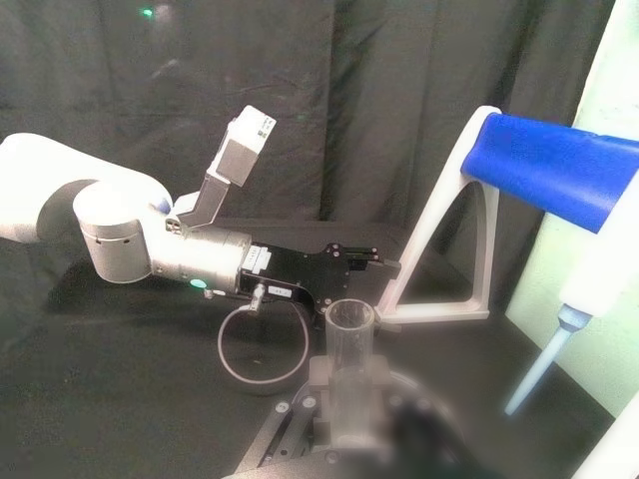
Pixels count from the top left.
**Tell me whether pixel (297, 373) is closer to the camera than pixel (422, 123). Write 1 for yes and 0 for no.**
1

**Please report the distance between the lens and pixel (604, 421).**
0.402 meters

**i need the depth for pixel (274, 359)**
0.423 meters

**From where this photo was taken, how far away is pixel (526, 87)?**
0.766 meters

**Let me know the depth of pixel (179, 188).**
0.790 meters

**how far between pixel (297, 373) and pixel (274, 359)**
0.031 meters

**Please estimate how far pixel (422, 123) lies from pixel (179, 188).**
0.508 meters

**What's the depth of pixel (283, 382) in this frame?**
0.395 meters

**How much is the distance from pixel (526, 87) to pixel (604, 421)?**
0.619 meters

